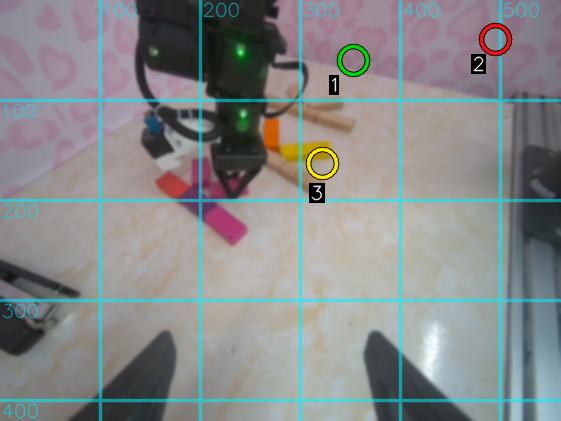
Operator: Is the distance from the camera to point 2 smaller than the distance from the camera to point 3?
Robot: No
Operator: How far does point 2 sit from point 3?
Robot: About 482 millimeters
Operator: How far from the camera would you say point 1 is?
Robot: About 692 millimeters
